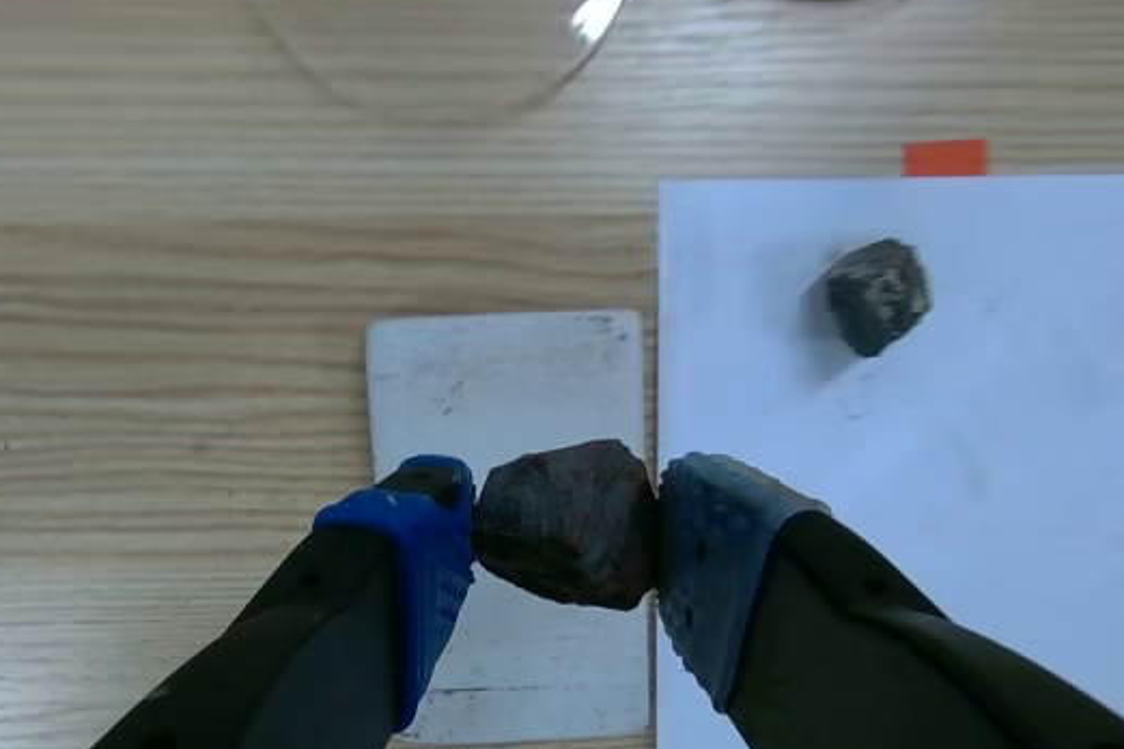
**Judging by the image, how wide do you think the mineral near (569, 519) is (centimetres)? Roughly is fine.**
3

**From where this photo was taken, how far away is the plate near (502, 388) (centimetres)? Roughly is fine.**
19

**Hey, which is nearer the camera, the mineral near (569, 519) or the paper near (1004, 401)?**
mineral

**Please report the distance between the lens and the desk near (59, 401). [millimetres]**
203

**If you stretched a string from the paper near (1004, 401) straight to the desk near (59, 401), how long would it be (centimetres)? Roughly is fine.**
23

